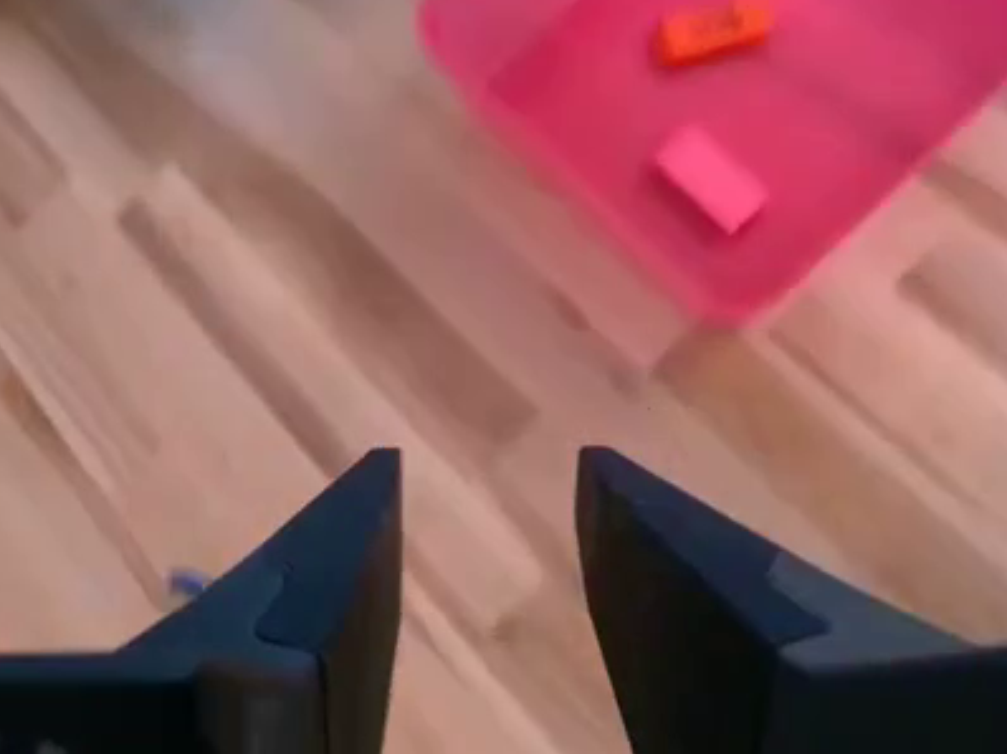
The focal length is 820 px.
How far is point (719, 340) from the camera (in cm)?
34.3
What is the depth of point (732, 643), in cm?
6.4
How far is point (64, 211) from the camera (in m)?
0.440
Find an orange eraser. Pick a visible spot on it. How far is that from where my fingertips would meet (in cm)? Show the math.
Where the fingertips would meet: pixel (501, 481), depth ~ 10.9 cm
Orange eraser: pixel (704, 34), depth ~ 36.8 cm
Ahead = object depth - fingertip depth = 36.8 - 10.9 = 25.9 cm
Right of the fingertips ~ 11.7 cm
Down from the fingertips ~ -15.7 cm
Straight-line distance = sqrt(ahead**2 + right**2 + down**2) = sqrt(25.9**2 + 11.7**2 + (-15.7)**2) = 32.5 cm
